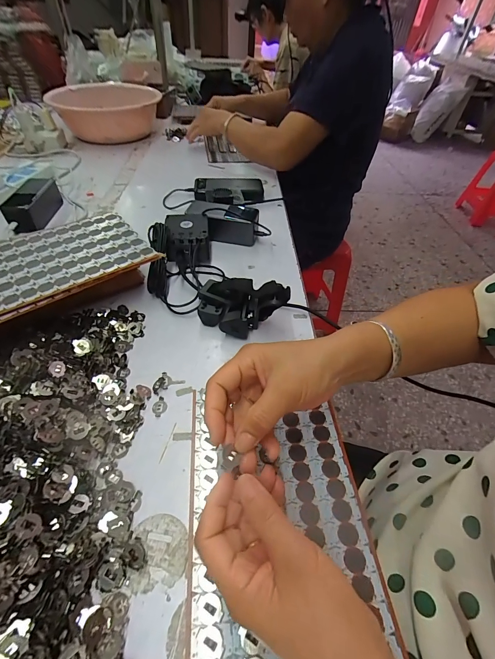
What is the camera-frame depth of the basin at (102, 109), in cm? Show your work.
Opposite edges: (43, 97), (162, 97)
Actual size across the line of sight ≈ 39.3 cm
Apparent size = 162 - 43 = 119 px
Focal length ≈ 300 px
Distance from the camera = focal length * actual size / apparent size = 300 * 39.3 / 119 = 99.1 cm
